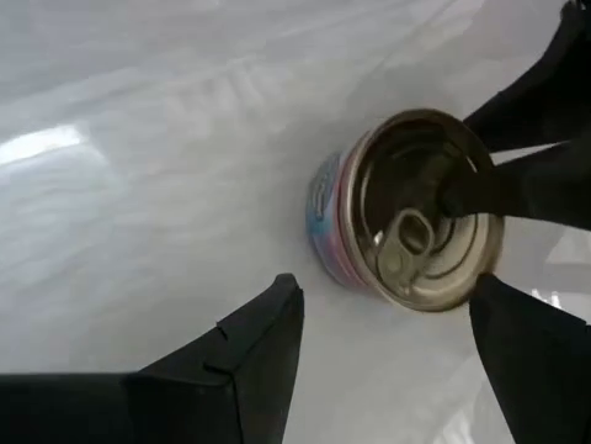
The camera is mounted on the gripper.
Up or down from the gripper's aim in the wrist cam: how far to the can at (413, 210)?
=> up 0.4 centimeters
